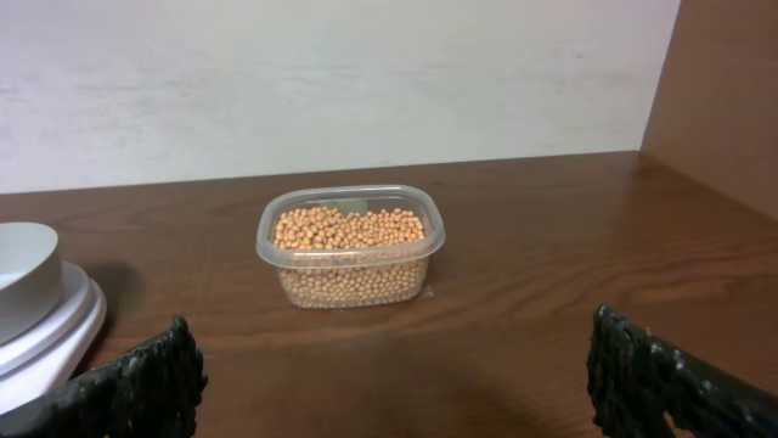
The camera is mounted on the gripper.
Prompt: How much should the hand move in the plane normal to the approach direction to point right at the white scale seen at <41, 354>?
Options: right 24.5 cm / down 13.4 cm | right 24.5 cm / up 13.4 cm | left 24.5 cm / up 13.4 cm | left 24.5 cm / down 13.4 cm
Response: left 24.5 cm / down 13.4 cm

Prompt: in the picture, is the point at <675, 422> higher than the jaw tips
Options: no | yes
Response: no

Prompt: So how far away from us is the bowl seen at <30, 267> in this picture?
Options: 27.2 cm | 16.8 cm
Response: 27.2 cm

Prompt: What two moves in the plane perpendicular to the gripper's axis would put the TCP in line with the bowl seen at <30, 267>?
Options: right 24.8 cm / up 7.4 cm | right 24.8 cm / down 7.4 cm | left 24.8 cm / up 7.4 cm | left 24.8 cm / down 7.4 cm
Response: left 24.8 cm / down 7.4 cm

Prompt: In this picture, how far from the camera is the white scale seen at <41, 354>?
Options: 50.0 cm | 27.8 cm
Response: 27.8 cm

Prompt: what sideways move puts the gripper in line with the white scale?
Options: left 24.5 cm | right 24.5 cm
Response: left 24.5 cm

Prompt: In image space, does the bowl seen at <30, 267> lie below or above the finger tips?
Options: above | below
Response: above

